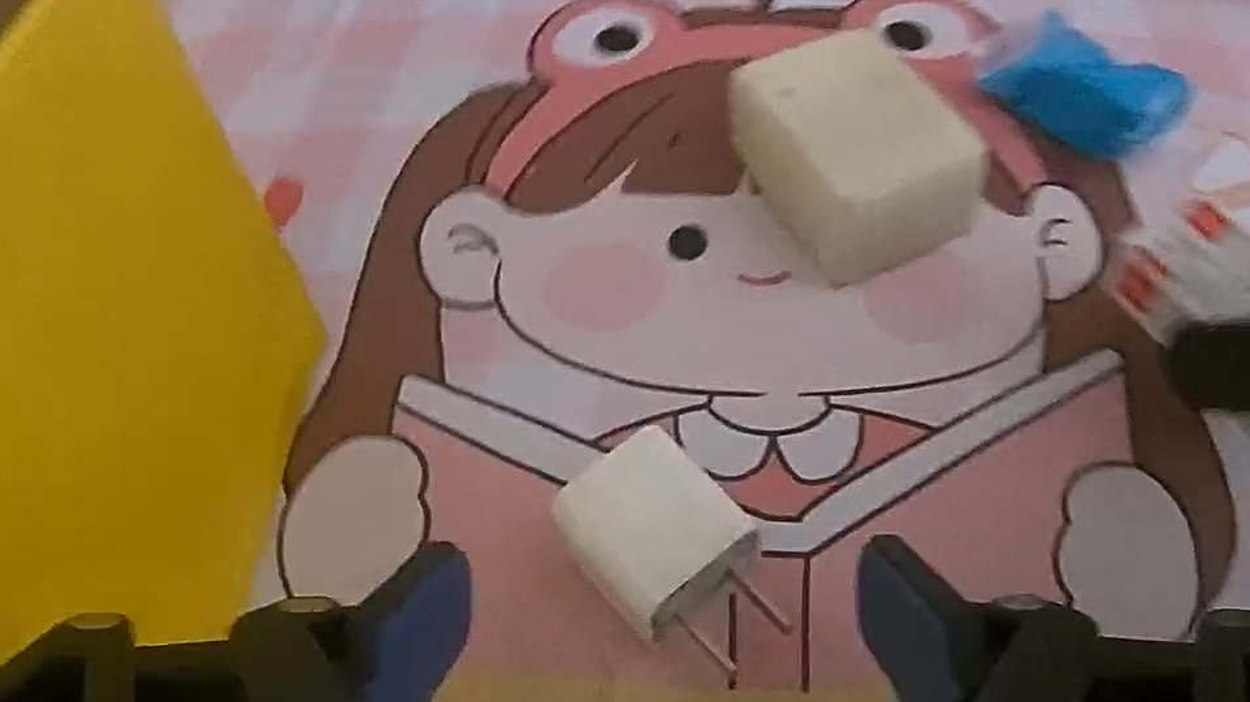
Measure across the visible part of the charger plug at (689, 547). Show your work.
True size ≈ 2.8 cm
Endpoints: (617, 609), (737, 506)
Size in pixels = sqrt((737 - 617)^2 + (609 - 506)^2) = 158 px
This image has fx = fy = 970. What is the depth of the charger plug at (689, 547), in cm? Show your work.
Depth = focal length * true size / size in pixels = 970 * 2.8 / 158 = 17.2 cm
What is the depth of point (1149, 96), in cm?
22.5
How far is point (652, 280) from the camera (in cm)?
22.7
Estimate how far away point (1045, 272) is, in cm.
22.2
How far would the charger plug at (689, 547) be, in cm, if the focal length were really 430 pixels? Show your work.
Depth = focal length * true size / size in pixels = 430 * 2.8 / 158 = 7.6 cm
